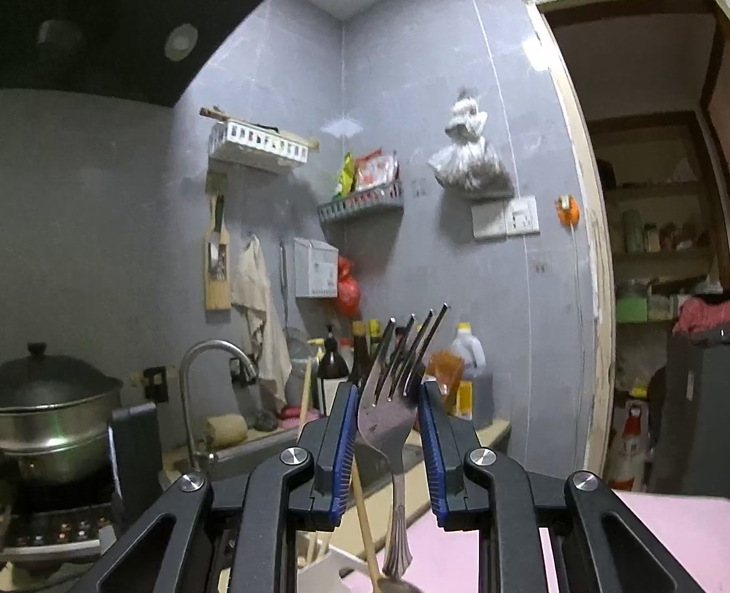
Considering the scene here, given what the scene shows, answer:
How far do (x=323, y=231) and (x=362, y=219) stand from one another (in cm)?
13.1

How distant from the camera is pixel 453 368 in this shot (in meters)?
0.759

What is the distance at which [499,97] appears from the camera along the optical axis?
761 millimetres

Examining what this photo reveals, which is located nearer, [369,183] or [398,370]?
[398,370]

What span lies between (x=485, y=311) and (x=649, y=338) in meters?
1.433

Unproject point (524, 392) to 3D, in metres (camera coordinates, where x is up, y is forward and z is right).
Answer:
(-0.234, 0.743, 0.386)

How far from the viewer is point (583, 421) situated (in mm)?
643

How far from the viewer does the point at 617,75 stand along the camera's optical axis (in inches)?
50.33

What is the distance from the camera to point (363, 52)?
108.5 cm

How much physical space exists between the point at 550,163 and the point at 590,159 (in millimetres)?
103

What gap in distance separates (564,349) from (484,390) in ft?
0.700

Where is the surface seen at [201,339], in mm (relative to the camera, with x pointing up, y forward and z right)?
(-100, 741, -390)

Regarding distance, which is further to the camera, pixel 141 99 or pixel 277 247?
pixel 277 247

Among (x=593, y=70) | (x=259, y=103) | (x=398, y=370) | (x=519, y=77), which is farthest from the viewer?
(x=593, y=70)

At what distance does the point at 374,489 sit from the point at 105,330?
623 millimetres

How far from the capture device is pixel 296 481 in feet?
0.251

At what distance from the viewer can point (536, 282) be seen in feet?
2.393

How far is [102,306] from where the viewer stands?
566mm

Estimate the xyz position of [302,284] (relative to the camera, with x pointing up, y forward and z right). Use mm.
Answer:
(35, 934, -173)

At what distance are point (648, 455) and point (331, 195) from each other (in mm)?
1862

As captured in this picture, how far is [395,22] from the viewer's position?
985 millimetres

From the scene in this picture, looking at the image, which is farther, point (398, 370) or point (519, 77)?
point (519, 77)

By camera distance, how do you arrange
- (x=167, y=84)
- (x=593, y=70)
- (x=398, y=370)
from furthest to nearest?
(x=593, y=70) → (x=167, y=84) → (x=398, y=370)
